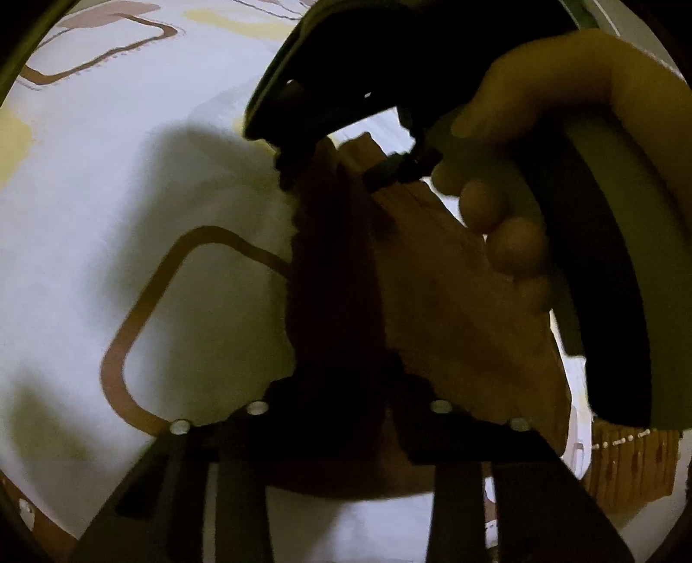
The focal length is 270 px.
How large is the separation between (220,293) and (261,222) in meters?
0.049

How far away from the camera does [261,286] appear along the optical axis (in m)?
0.127

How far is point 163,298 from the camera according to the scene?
0.096m

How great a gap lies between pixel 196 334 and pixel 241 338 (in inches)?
0.82

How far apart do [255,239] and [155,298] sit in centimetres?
6.1

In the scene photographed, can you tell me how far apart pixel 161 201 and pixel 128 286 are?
4.9 centimetres

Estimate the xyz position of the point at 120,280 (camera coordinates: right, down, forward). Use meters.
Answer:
(-0.099, -0.005, 0.084)

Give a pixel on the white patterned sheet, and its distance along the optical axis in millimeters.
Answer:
(129, 195), 97 millimeters

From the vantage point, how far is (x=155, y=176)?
10.8 cm

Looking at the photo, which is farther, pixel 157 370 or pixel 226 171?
pixel 226 171

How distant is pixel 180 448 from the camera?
0.183 ft

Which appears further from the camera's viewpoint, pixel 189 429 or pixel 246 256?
pixel 246 256

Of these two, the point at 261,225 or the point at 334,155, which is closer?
the point at 261,225

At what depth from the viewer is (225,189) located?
0.438 ft

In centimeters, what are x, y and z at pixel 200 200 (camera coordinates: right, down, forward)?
(-8.0, -4.9, 12.2)

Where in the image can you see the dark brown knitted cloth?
(433,303)

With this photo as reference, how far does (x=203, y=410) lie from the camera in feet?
0.293

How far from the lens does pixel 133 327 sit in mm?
83

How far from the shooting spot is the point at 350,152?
20.7 cm
